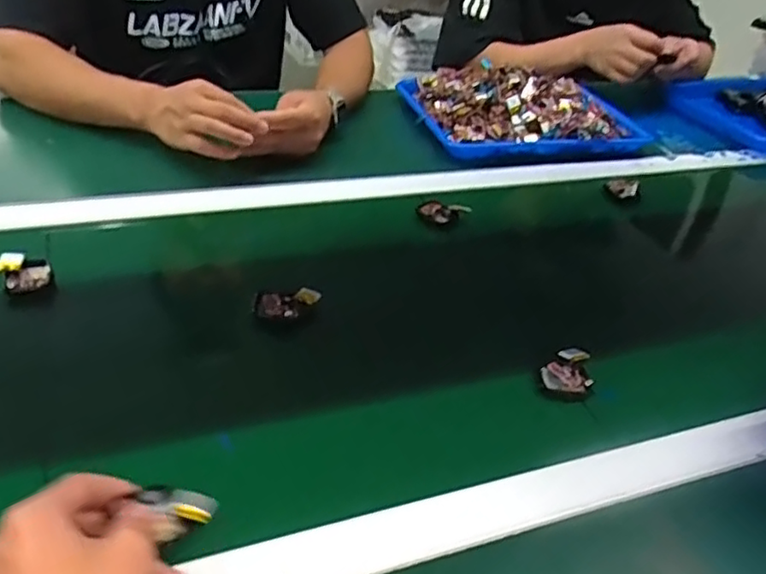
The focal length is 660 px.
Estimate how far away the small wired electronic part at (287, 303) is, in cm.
59.4
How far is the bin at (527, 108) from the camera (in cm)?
98.3
